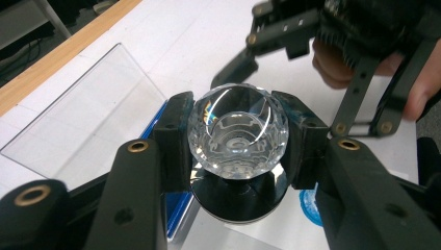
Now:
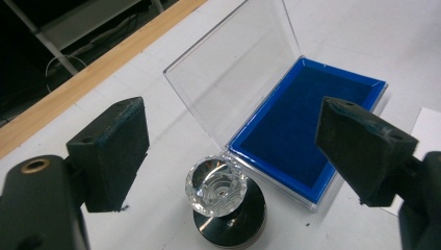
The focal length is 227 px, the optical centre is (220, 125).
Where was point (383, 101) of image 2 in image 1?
hidden
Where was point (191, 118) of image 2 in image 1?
[69, 172]
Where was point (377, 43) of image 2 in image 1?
hidden
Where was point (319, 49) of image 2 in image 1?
[188, 89]
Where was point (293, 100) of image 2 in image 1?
hidden
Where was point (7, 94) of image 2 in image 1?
out of view
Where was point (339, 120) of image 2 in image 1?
on the gripper
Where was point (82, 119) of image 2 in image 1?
out of view
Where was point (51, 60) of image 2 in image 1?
out of view
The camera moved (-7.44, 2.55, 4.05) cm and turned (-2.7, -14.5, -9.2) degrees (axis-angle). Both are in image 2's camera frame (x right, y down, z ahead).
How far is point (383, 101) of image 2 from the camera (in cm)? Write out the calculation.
Match in image 1: hidden, so can't triangulate
Estimated depth ~ 21.0 cm
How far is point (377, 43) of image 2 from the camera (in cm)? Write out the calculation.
Match in image 1: hidden, so can't triangulate
Estimated depth ~ 25.4 cm
